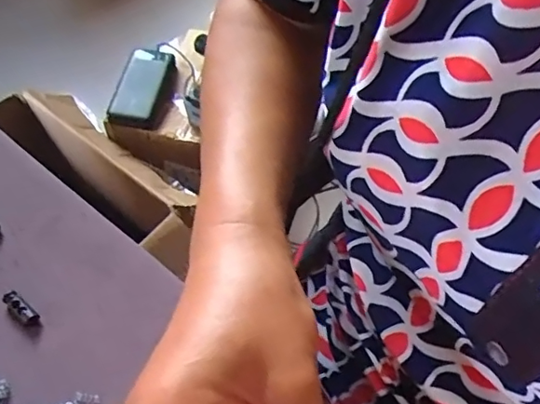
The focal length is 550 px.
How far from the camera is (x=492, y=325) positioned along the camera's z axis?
207 mm

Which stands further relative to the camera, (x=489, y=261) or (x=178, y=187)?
(x=178, y=187)

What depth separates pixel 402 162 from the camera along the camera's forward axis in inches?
8.59

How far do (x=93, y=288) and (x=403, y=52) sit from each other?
22.5cm

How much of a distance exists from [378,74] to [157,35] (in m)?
1.725

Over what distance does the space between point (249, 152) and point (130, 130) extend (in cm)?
64.4

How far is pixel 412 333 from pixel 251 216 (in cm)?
10.1

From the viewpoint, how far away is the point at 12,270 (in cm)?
33.1

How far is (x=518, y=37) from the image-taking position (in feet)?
0.594

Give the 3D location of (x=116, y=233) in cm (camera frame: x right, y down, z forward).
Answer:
(-9.5, 1.9, 33.9)

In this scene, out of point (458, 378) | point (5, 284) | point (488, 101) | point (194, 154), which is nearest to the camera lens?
point (488, 101)

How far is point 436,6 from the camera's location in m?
0.201

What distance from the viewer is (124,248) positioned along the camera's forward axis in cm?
33.6

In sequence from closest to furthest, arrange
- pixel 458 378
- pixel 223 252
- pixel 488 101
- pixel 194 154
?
pixel 488 101, pixel 223 252, pixel 458 378, pixel 194 154

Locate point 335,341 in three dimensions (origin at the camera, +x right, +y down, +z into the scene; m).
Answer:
(0.043, 0.091, 0.356)

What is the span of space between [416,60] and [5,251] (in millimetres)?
269

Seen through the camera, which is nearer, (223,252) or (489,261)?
(489,261)

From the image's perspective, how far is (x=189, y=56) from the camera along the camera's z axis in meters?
0.963

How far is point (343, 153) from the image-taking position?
0.804ft

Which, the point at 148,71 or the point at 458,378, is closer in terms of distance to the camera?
the point at 458,378

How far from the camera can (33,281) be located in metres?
0.329

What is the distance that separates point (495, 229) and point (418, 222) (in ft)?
0.103

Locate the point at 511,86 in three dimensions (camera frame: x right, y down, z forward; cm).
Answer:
(8.2, -3.9, 18.7)
